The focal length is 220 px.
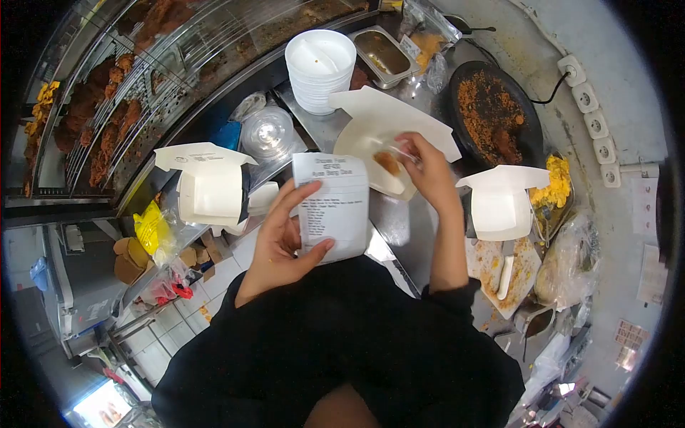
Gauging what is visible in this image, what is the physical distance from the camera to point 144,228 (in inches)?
17.37

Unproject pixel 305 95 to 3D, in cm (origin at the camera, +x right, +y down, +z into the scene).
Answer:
(-7.1, -24.2, 39.9)

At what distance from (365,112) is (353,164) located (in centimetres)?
22.5

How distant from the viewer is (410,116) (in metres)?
0.34

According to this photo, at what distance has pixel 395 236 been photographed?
50.2 cm

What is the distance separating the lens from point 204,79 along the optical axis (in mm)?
356

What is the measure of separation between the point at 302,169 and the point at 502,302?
69.4 cm

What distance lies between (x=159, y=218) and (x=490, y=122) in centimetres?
95.2

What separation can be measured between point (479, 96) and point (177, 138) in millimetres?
781

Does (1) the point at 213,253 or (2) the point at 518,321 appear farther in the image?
(1) the point at 213,253

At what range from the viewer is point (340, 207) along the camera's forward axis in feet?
0.78

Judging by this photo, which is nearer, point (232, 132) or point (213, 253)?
point (232, 132)

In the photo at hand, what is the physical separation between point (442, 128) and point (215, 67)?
0.50 metres

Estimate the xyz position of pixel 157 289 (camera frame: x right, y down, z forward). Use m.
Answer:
(-1.153, 0.479, 0.959)

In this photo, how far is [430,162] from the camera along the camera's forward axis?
295 mm

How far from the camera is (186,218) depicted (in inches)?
17.83

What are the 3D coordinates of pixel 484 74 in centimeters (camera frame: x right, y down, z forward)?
(42.1, -40.7, 44.0)

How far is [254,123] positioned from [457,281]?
549mm

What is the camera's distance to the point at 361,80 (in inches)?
19.67

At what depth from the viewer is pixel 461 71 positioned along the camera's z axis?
0.43 metres
